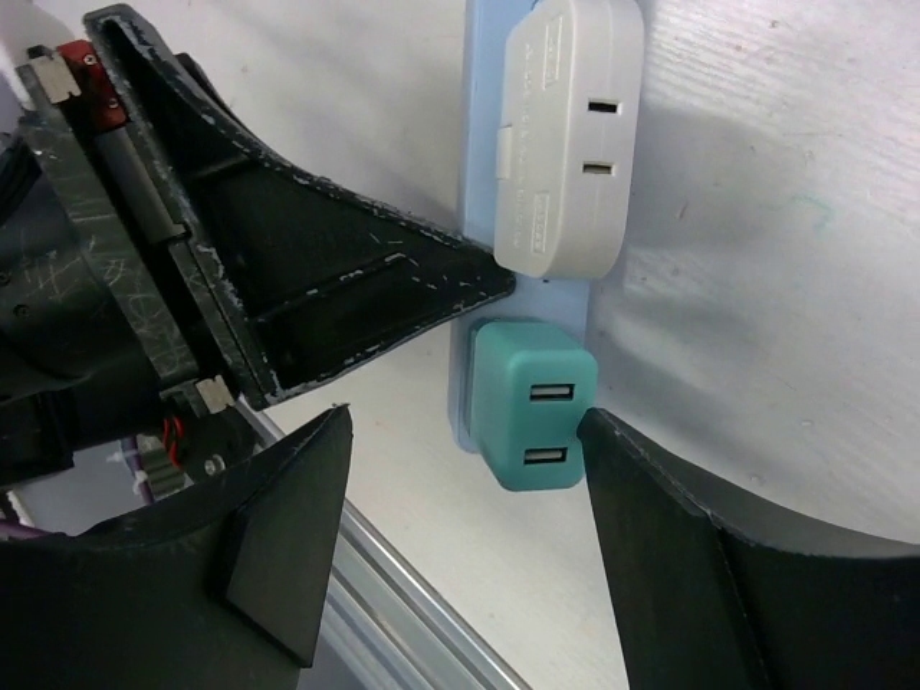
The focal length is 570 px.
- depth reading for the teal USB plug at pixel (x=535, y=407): 0.152 metres
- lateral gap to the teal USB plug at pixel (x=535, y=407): 0.018 metres to the right
